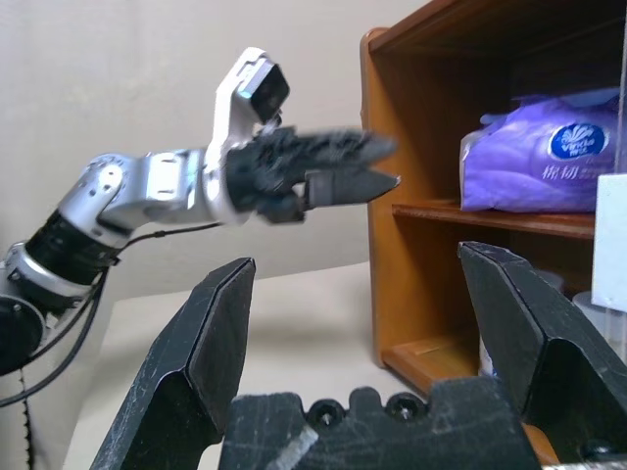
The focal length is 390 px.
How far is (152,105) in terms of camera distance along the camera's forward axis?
0.840 meters

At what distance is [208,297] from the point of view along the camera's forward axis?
0.274ft

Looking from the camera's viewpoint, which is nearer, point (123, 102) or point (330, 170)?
point (330, 170)

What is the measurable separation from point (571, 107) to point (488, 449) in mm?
230

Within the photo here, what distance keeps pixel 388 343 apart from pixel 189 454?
12.55 inches

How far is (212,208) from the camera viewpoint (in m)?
0.267

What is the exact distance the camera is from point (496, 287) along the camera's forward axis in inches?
3.38

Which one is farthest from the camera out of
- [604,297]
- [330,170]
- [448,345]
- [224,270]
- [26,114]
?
[26,114]

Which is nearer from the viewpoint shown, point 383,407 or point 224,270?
point 383,407

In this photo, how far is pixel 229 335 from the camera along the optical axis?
87 mm

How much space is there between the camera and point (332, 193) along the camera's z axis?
0.257 metres

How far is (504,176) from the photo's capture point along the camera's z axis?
0.795ft

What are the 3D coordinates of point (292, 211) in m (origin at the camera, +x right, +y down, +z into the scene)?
(-0.012, -0.017, 0.269)

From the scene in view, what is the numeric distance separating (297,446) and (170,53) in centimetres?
93.3

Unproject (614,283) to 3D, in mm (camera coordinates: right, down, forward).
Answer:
(131, 21, 163)

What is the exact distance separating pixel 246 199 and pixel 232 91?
0.080m

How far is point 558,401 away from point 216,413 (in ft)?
0.209

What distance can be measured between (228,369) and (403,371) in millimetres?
290

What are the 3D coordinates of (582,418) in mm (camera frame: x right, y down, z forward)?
(45, 30, 63)

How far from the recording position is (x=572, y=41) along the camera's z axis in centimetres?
30.8

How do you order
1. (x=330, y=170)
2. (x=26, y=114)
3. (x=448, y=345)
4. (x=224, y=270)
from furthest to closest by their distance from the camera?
(x=26, y=114) > (x=448, y=345) > (x=330, y=170) > (x=224, y=270)

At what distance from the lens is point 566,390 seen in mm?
66

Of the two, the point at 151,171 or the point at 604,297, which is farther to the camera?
the point at 151,171
